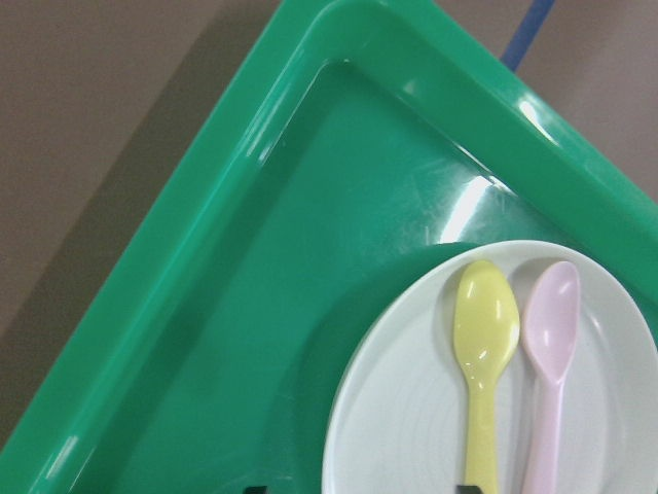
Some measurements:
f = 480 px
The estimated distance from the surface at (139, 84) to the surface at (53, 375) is 10.6 centimeters.
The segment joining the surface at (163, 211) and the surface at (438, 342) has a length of 13.1 centimeters.
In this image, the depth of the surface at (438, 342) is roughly 21.3 centimeters.
